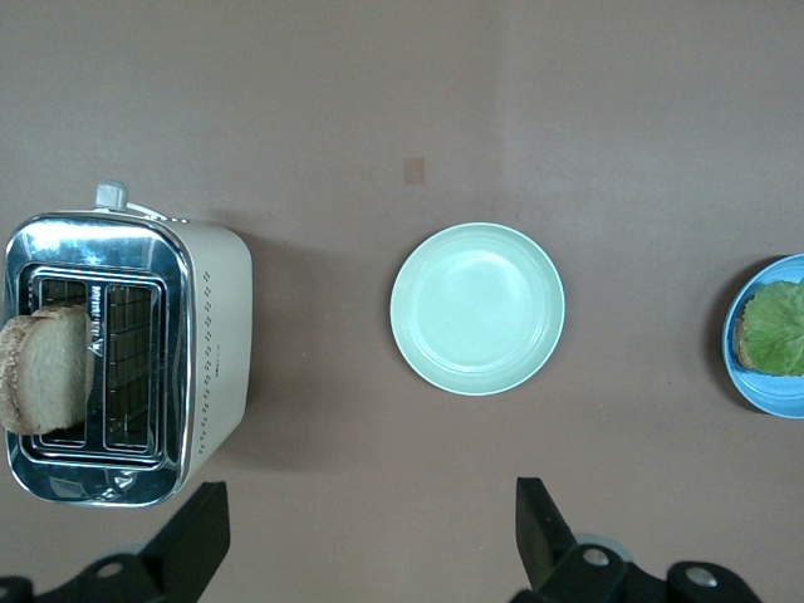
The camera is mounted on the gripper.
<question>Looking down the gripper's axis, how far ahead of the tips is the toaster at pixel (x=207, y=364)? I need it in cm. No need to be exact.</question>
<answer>27</answer>
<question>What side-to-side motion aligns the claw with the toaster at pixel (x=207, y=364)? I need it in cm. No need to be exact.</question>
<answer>left 17</answer>
